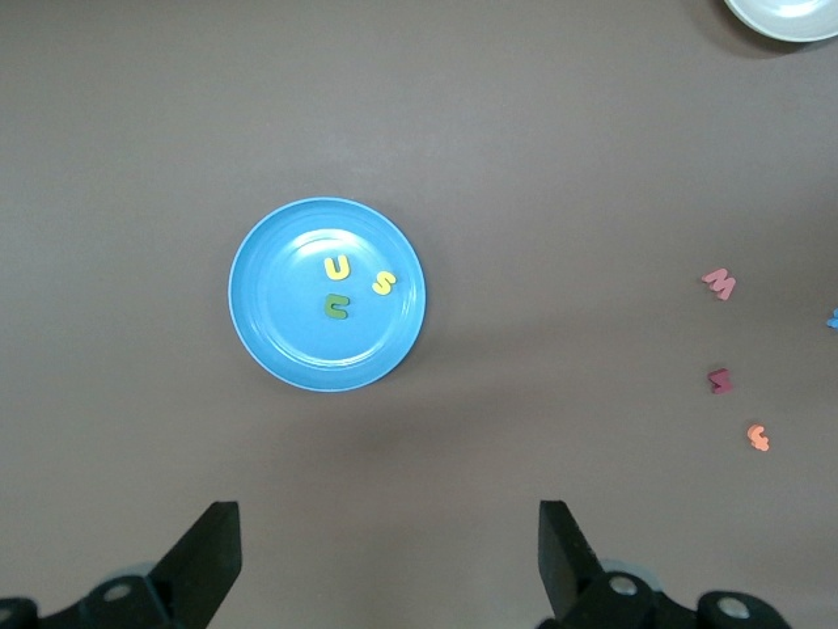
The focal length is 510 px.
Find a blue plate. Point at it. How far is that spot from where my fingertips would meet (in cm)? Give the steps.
Where the fingertips would meet: at (391, 512), depth ≈ 16.4 cm
Blue plate: at (327, 281), depth ≈ 52.6 cm
Ahead = object depth - fingertip depth = 52.6 - 16.4 = 36.2 cm
Right of the fingertips ≈ -8.8 cm
Down from the fingertips ≈ -10.3 cm
Straight-line distance = √(ahead² + right² + down²) = √(36.2² + (-8.8)² + (-10.3)²) = 38.7 cm
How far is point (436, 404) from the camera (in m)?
0.560
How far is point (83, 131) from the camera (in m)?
0.498
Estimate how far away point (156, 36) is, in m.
0.487
